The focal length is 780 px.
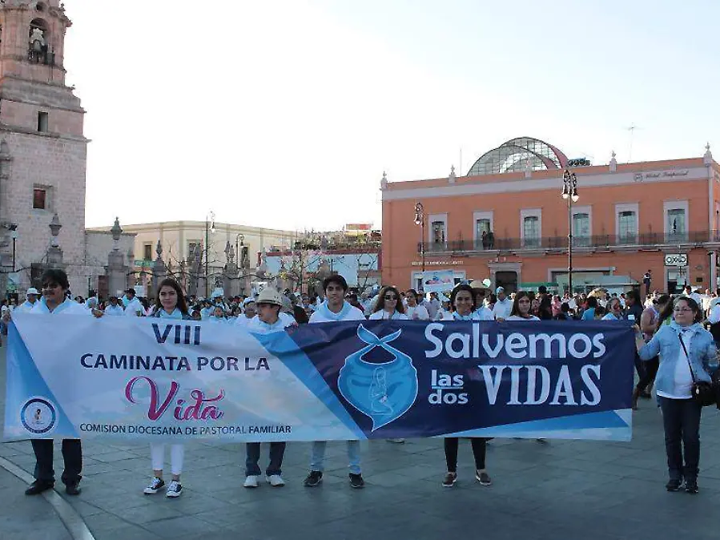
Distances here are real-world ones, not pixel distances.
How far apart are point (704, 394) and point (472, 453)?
8.44 feet

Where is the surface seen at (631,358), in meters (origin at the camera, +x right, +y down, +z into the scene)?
(2.33, 0.76, 6.76)

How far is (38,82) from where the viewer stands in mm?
47515

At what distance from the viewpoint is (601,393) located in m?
6.71

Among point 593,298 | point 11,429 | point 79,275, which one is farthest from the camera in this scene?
point 79,275

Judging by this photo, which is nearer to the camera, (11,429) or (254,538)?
(254,538)

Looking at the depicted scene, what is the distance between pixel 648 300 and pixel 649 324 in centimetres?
937

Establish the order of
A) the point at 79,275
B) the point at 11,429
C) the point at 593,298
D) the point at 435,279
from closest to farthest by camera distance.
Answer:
the point at 11,429 < the point at 593,298 < the point at 435,279 < the point at 79,275

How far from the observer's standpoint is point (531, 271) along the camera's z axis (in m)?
47.1

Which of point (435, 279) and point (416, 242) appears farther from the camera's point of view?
point (416, 242)

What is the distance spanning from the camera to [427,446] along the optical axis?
8.64 m

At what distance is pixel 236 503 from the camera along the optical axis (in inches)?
245

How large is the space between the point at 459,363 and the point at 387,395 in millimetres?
683

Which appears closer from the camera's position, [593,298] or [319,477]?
[319,477]

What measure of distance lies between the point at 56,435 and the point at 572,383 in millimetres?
4355

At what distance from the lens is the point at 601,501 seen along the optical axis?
20.7 feet

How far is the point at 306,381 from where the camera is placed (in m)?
6.66

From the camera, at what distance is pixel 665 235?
145 ft

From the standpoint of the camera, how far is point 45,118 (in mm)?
47864

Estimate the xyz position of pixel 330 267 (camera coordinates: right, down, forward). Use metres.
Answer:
(-2.25, -0.21, 59.37)

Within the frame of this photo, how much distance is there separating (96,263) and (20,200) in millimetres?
5823

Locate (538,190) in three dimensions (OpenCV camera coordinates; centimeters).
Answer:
(1074, -479, 4731)

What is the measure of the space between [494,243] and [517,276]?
2.47 metres
